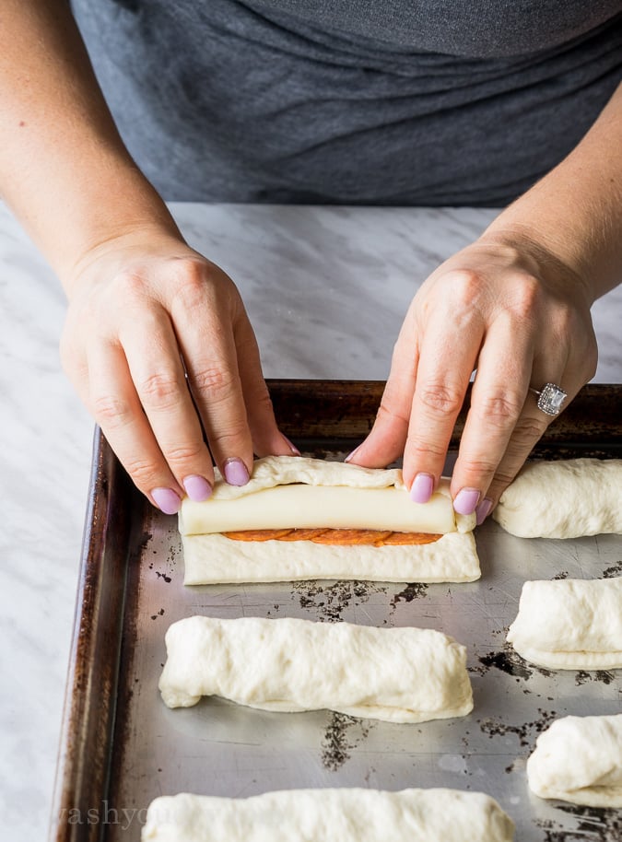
Does point (426,312) lie beyond 50 cm of the camera?
Answer: yep
depth from camera for the pizza dough seen at (330,819)
Reply in plain English.
Answer: The camera's distance to the pizza dough seen at (330,819) comes out to 54.2 cm.
distance camera the rolled dough log seen at (317,669)
Reply in plain English.
Answer: In this image, the depth of the rolled dough log seen at (317,669) is roughly 58.6 cm.
Distance from the pizza dough seen at (330,819) to the rolled dough log seen at (317,669)? Reply in plain English.
Answer: The distance separating the rolled dough log seen at (317,669) and the pizza dough seen at (330,819) is roughly 6.8 cm.
